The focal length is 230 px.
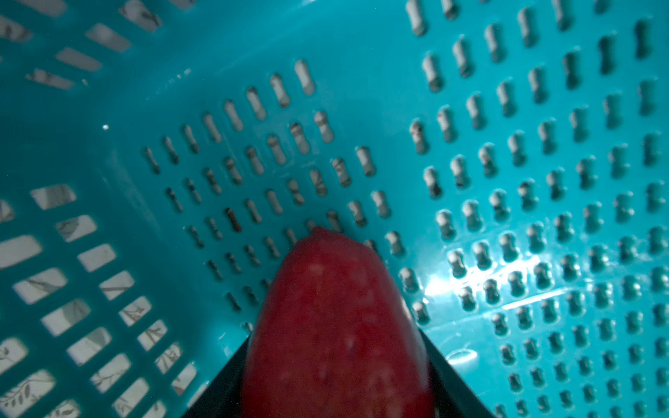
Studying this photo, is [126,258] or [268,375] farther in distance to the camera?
[126,258]

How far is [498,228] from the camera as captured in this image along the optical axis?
8.6 centimetres

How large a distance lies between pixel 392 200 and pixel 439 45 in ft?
0.157

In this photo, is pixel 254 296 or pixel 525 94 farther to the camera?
pixel 254 296

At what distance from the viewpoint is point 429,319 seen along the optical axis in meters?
0.099

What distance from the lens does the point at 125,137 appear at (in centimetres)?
8.2

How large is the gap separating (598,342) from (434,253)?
0.259ft

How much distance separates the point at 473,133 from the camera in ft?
0.258

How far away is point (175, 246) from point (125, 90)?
0.052 meters

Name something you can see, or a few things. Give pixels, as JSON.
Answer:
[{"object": "red toy fruit", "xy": [336, 326]}]

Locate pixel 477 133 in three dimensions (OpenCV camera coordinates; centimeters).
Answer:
(4.8, -2.4, 7.8)

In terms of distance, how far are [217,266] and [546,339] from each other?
139 millimetres

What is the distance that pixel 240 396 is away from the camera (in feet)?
0.236

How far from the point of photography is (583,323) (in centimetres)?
9.5

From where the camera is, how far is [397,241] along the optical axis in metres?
0.092

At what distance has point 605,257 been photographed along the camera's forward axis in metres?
0.087

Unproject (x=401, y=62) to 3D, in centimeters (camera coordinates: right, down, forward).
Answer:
(2.1, -4.3, 7.4)
